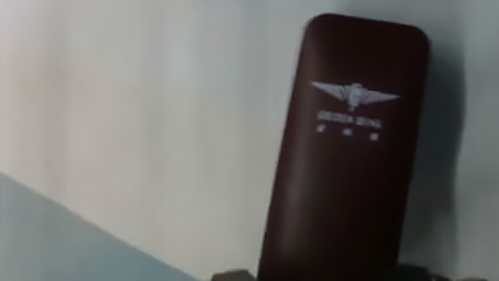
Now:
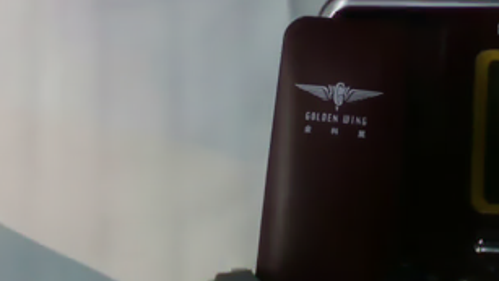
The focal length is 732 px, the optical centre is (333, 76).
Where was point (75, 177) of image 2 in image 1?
[212, 188]
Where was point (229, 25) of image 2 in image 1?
[432, 2]
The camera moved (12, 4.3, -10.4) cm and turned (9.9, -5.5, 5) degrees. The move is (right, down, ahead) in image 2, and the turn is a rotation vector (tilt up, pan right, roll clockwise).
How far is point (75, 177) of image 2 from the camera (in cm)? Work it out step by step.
Match in image 1: (212, 188)
Lens distortion: small
Without the rotation = (212, 188) rotated by (-9.9, 5.5, -5) degrees = (296, 328)
Parallax in x = 296 − 75 = 221 px
Pixels from centre = 296 − 333 = -37 px
Depth = (focal length × move right − pixels from centre × move ahead) / parallax = (732 × 12 − (-37) × (-10.4)) / 221 = (8784 − 384.8) / 221 = 8399.2 / 221 = 38.0 cm
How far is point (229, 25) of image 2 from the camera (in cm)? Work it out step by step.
Match in image 1: (432, 2)
Lens distortion: small
Without the rotation = (432, 2) rotated by (-9.9, 5.5, -5) degrees = (503, 117)
Parallax in x = 503 − 229 = 274 px
Pixels from centre = 503 − 333 = 170 px
Depth = (focal length × move right − pixels from centre × move ahead) / parallax = (732 × 12 − 170 × (-10.4)) / 274 = (8784 − (-1768)) / 274 = 10552 / 274 = 38.5 cm
